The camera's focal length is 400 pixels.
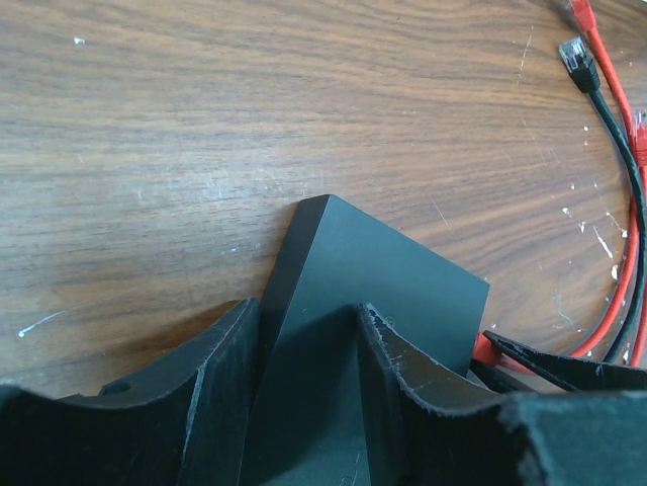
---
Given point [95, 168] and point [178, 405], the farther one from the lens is point [95, 168].
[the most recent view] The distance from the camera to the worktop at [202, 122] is 14.6cm.
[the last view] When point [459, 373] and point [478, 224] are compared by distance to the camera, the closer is point [459, 373].
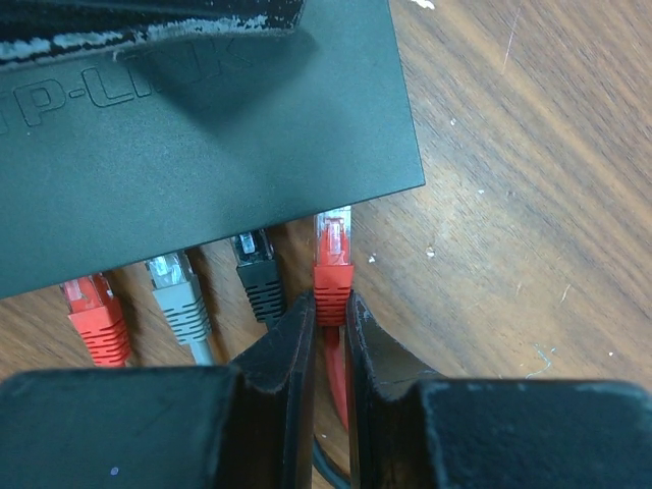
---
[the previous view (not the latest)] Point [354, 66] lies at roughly 18.1cm from the camera.
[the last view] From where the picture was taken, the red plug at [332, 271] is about 13.2cm away.
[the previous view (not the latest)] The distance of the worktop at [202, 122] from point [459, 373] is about 15.2cm.
